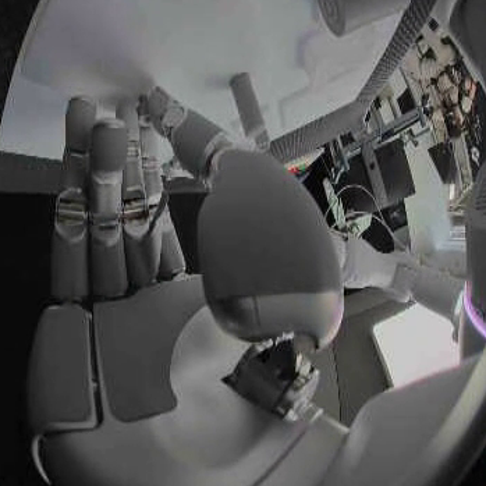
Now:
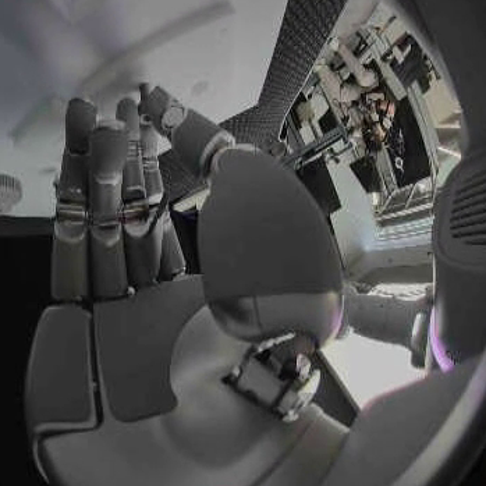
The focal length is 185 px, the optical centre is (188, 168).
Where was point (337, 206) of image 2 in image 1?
[412, 193]
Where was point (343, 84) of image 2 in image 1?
[422, 58]
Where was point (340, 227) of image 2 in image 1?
[413, 216]
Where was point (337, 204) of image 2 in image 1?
[412, 190]
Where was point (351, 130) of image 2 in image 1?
[431, 111]
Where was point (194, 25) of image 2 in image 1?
[340, 74]
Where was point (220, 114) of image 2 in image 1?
[332, 108]
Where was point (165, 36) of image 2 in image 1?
[327, 79]
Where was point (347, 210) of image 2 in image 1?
[421, 200]
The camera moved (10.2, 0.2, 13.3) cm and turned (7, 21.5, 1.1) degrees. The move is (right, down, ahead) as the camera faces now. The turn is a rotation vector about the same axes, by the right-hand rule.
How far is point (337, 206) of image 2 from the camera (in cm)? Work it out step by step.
In image 1: (412, 193)
Lens distortion: too large to triangulate
Estimated depth ~ 95.3 cm
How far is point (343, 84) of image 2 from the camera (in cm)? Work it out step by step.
In image 1: (422, 58)
Lens distortion: too large to triangulate
Estimated depth ~ 177.2 cm
